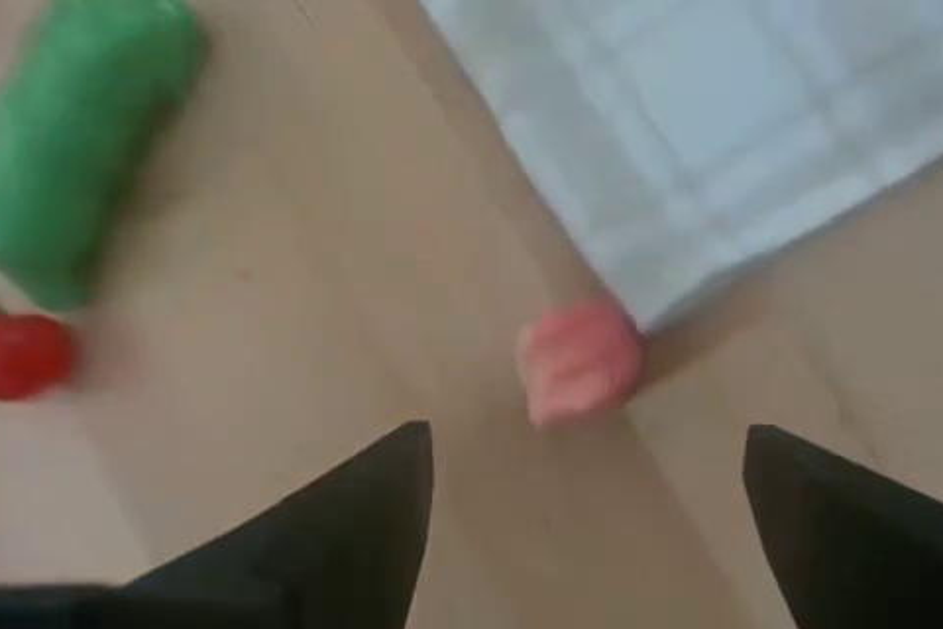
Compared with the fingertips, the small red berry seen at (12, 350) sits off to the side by 6.0 inches left.
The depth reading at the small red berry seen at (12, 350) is 6.6 inches.
